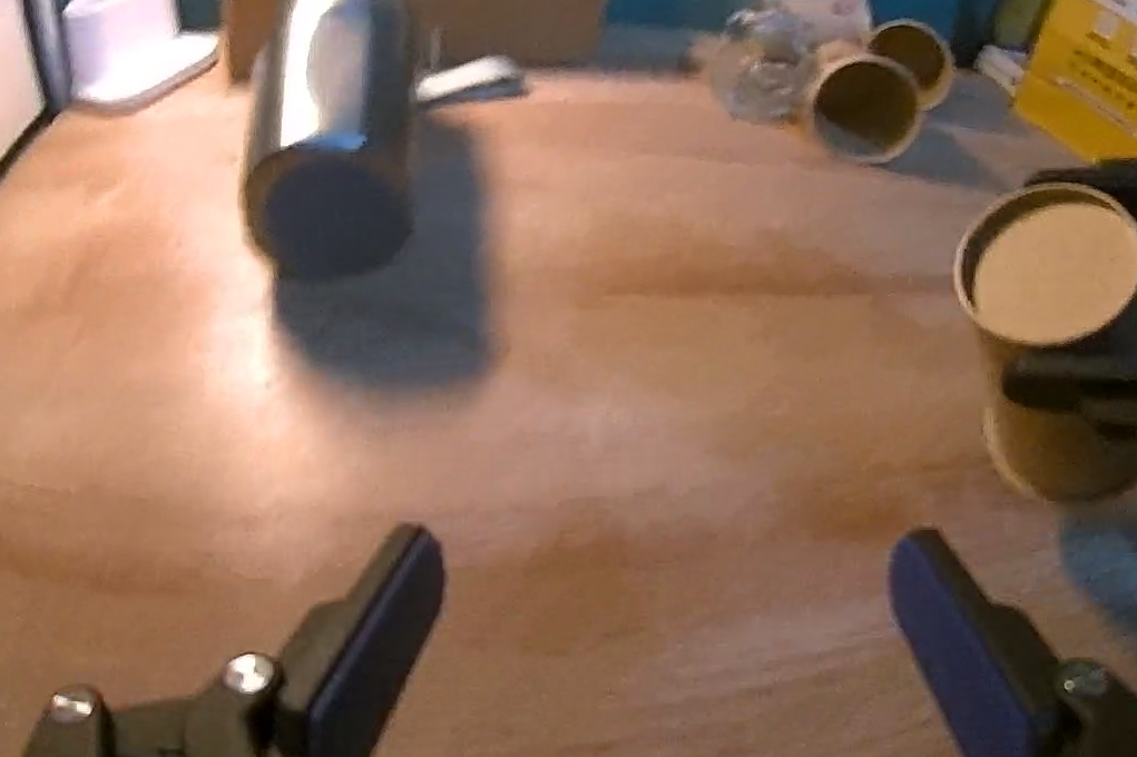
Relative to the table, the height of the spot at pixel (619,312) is zero centimetres.
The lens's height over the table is eighteen centimetres.
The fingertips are six centimetres off the table.
